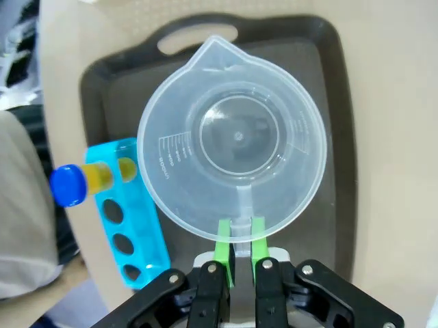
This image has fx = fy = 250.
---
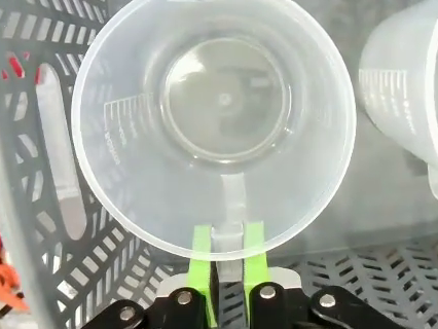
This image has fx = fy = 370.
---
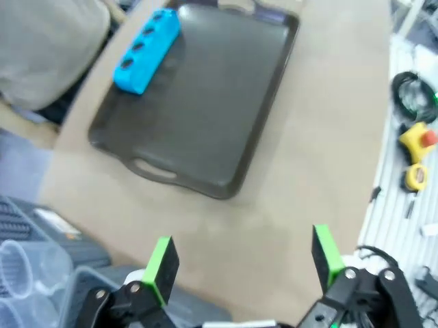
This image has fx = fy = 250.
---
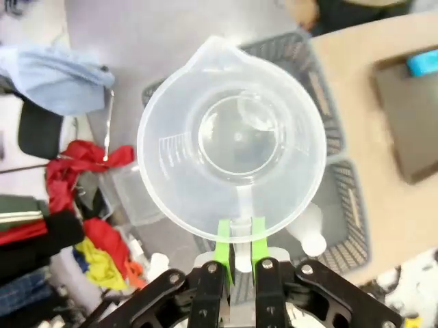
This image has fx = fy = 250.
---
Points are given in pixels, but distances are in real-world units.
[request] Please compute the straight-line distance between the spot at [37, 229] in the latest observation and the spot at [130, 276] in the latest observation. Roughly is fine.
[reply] about 681 mm
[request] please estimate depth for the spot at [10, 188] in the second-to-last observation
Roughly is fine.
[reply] about 1418 mm
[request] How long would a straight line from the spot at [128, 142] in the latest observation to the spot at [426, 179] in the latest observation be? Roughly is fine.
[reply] about 1543 mm
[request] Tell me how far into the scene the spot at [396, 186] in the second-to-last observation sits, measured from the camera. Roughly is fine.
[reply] about 497 mm
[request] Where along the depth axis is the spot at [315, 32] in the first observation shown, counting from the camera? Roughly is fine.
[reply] about 219 mm
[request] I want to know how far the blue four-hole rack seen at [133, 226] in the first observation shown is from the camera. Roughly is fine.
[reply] about 240 mm
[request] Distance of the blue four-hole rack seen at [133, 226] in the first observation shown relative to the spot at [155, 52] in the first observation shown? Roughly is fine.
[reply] about 187 mm
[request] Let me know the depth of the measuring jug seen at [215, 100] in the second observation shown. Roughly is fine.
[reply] about 211 mm
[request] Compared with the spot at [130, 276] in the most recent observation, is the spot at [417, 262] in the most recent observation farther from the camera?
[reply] no
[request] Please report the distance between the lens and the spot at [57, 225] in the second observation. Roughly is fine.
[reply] about 154 mm
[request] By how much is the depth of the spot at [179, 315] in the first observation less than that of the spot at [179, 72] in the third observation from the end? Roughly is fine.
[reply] 111 mm
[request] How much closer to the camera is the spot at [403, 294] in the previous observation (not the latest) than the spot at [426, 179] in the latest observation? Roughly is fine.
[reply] 362 mm
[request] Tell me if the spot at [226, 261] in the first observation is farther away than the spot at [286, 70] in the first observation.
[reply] no
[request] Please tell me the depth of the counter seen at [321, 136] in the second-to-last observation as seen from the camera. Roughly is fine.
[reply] about 398 mm
